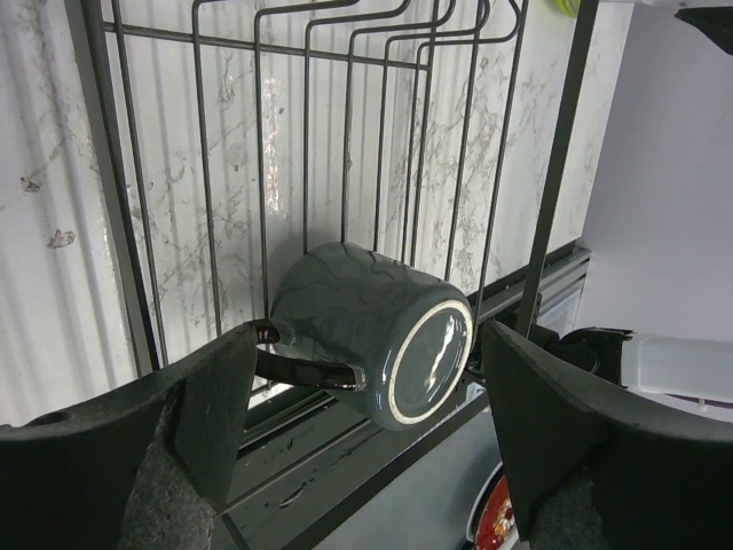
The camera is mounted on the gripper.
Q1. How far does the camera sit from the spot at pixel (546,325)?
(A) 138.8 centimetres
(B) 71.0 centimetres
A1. B

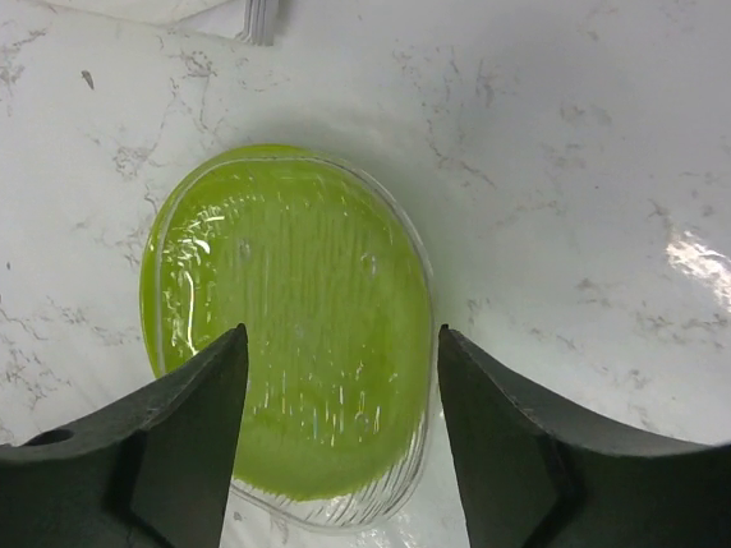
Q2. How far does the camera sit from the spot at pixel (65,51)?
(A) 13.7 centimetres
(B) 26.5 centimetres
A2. B

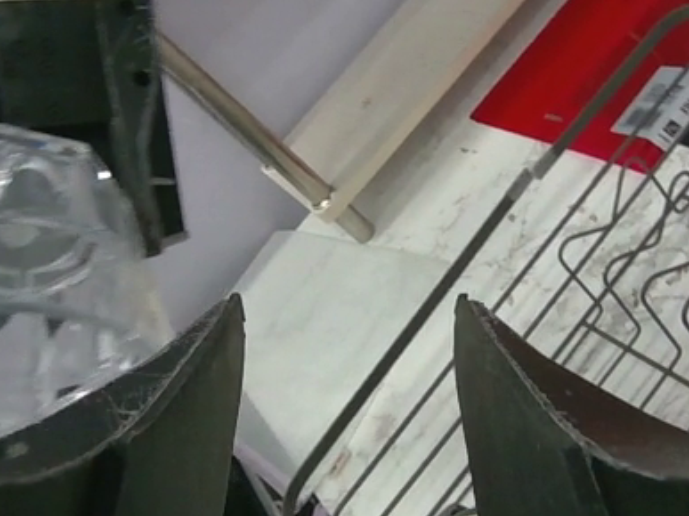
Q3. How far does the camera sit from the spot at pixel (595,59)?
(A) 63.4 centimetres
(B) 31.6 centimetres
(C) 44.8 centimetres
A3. A

